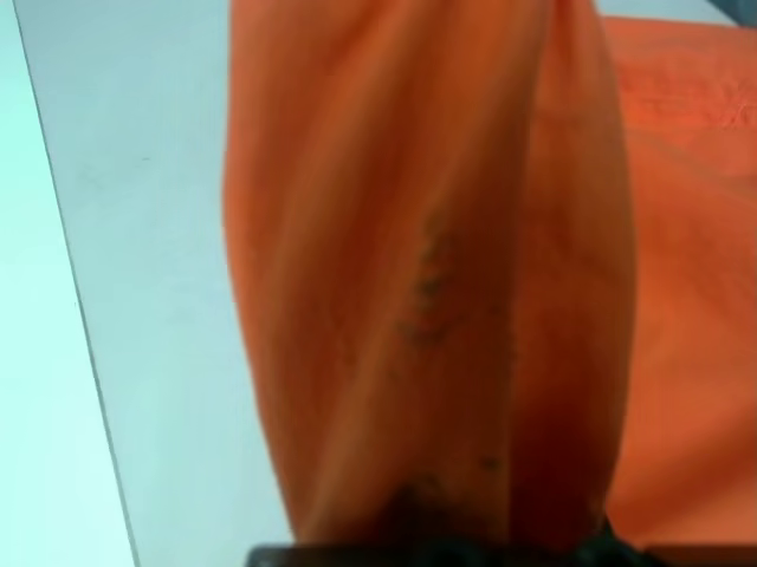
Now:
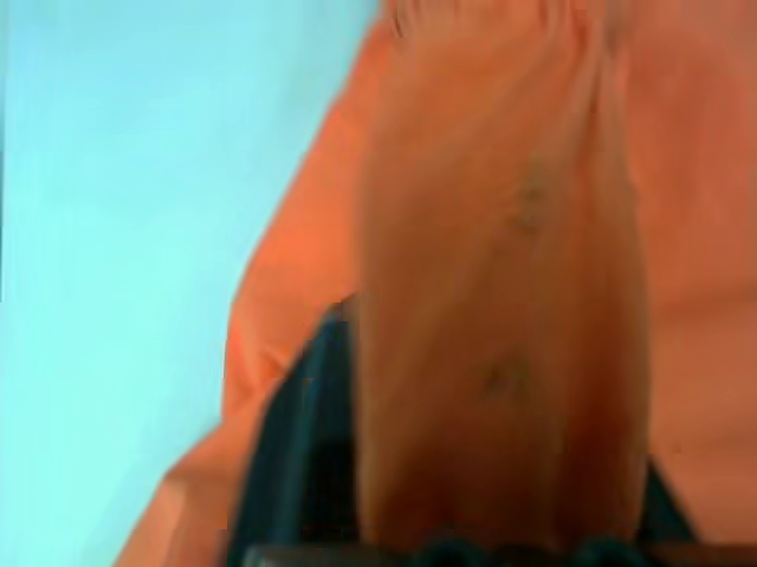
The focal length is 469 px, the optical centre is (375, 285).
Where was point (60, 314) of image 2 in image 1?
[157, 445]
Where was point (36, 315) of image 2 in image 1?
[136, 450]
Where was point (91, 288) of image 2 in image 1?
[178, 418]
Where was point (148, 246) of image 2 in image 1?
[218, 371]
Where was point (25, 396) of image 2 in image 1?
[144, 522]
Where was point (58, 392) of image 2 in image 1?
[171, 514]
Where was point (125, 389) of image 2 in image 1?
[229, 501]
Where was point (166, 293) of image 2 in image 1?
[244, 411]
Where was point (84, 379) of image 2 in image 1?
[191, 499]
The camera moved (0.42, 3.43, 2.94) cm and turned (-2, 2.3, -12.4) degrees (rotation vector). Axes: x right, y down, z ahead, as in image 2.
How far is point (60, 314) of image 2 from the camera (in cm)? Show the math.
In image 1: (157, 445)
Lens distortion: small
With the camera's turn undone = (157, 445) rotated by (2, -2.3, 12.4) degrees = (108, 377)
Parallax in y = 377 - 314 = 63 px
Pixels from centre = 377 - 285 = 92 px
Depth = (focal length * move down - pixels from centre * move ahead) / parallax = (469 * 3.43 - 92 * 2.94) / 63 = (1608.67 - 270.48) / 63 = 1338.19 / 63 = 21.2 cm
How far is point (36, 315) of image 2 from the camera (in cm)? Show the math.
In image 1: (136, 450)
Lens distortion: small
With the camera's turn undone = (136, 450) rotated by (2, -2.3, 12.4) degrees = (86, 378)
Parallax in y = 378 - 315 = 63 px
Pixels from centre = 378 - 285 = 93 px
Depth = (focal length * move down - pixels from centre * move ahead) / parallax = (469 * 3.43 - 93 * 2.94) / 63 = (1608.67 - 273.42) / 63 = 1335.25 / 63 = 21.2 cm
